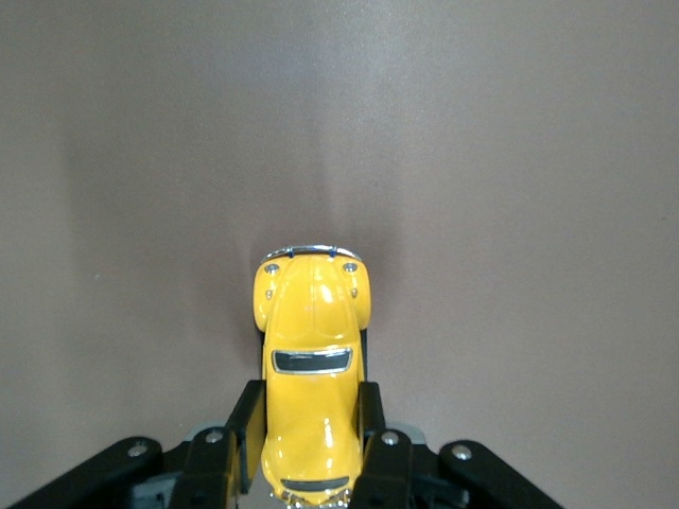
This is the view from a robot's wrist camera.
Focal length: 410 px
What's the distance to the surface at x=201, y=49 from the camera position? Measure in m. Reply in plain English.
From the viewpoint of this photo, the surface at x=201, y=49 is 0.170m away.
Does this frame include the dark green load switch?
No
i need the depth for the car
Measure in m. Reply in plain English.
The z-distance from the camera to the car is 0.148m.
